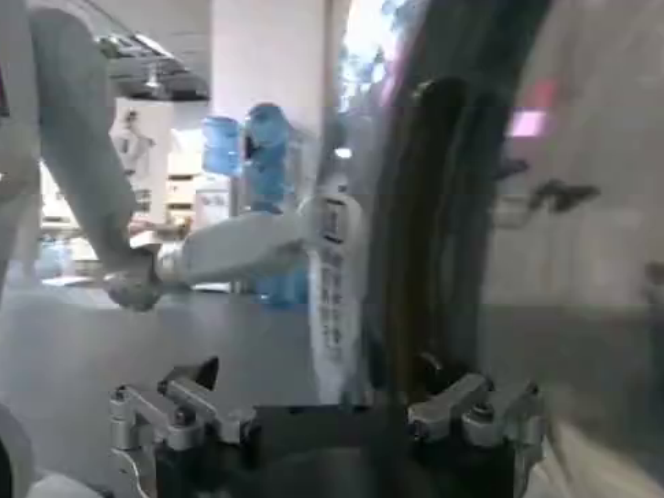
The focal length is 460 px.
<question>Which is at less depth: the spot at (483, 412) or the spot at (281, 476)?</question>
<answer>The spot at (281, 476)</answer>
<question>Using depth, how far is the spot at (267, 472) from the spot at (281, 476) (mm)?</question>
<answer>About 4 mm</answer>
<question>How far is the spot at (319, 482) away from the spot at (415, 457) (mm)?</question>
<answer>About 29 mm</answer>
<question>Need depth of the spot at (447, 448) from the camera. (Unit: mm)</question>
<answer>About 131 mm</answer>
